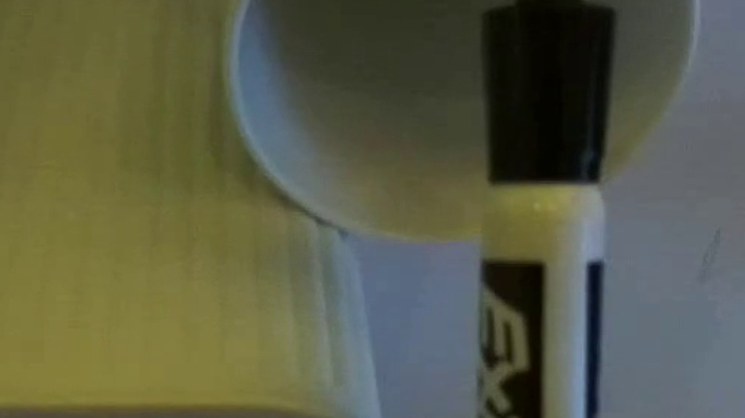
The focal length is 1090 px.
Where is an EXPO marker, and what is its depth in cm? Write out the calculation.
Position in the image: (545, 352)
Opposite edges: (480, 356), (598, 360)
Apparent span = sqrt((598 - 480)**2 + (360 - 356)**2) = 118 px
Physical span ~ 1.6 cm
Depth = focal length * physical span / apparent span = 1090 * 1.6 / 118 = 14.8 cm
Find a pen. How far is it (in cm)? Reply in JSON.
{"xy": [545, 227], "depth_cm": 14.3}
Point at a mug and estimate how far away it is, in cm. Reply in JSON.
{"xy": [331, 70], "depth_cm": 23.8}
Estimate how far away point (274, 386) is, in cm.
17.9
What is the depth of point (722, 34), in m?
0.312
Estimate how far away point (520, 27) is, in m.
0.142
